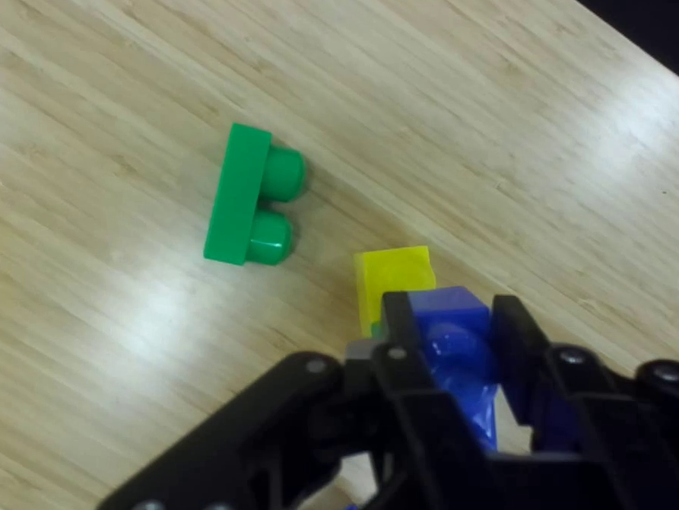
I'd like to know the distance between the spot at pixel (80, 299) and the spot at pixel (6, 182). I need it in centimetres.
6.8 cm
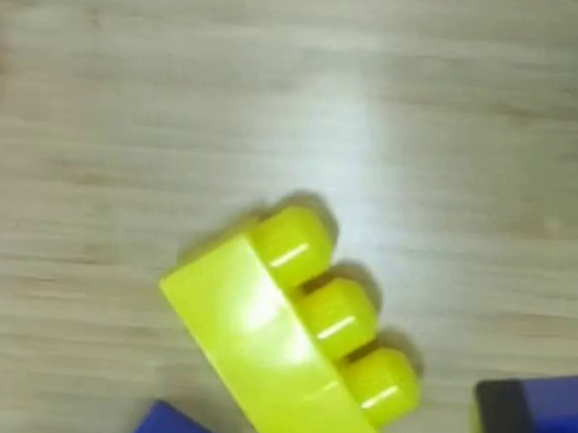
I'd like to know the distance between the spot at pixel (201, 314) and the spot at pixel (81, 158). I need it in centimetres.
7.7 cm
